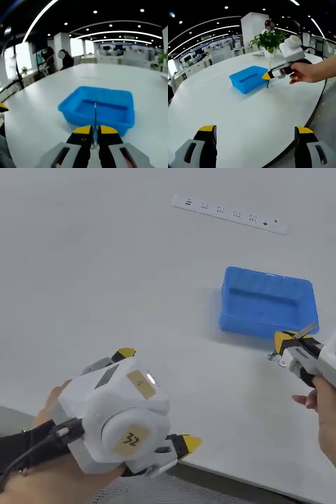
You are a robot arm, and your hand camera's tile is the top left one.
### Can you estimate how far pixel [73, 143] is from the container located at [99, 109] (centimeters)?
17.2cm

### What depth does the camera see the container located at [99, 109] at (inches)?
8.4in

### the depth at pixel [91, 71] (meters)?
0.631m

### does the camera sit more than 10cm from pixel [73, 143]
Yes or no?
no

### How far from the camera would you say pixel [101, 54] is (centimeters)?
505.4cm

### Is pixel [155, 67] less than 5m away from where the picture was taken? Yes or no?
yes

